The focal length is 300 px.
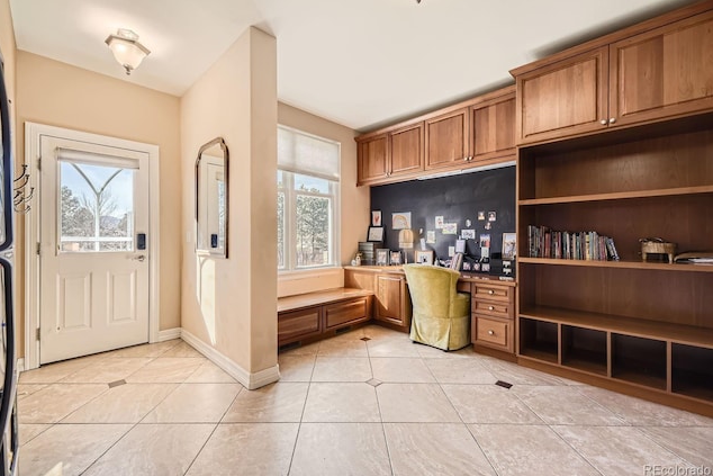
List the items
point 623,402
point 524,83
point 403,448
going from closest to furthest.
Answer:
point 403,448
point 623,402
point 524,83

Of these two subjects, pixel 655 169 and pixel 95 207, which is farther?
pixel 95 207

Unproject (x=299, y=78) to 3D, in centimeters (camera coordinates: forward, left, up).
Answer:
(308, 58, 163)

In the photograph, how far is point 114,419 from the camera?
1.91 m

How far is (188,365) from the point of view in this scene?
8.86 ft

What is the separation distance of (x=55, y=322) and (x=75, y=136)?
171 cm

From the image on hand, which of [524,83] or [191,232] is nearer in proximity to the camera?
[524,83]

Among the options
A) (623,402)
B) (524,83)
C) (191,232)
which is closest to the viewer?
(623,402)

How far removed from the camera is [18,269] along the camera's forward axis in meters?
2.53

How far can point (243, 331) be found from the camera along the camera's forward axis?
2377mm

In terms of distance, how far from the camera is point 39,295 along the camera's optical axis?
2.65m

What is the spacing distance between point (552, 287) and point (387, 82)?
2631 mm

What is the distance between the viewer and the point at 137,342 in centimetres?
315

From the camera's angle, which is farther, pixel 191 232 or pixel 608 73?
pixel 191 232

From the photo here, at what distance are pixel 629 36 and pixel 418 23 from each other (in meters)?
1.47

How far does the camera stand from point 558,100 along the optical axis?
8.06 ft

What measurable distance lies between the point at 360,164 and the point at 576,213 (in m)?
2.71

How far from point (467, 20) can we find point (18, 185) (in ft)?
12.6

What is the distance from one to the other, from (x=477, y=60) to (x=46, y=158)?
12.9ft

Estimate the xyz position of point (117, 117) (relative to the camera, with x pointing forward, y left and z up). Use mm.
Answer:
(3023, 2392, 1205)

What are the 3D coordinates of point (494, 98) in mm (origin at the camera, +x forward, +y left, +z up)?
(3068, -1393, 1411)

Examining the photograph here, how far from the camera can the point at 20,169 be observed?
2519 millimetres

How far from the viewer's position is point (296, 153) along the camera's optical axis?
3813 millimetres
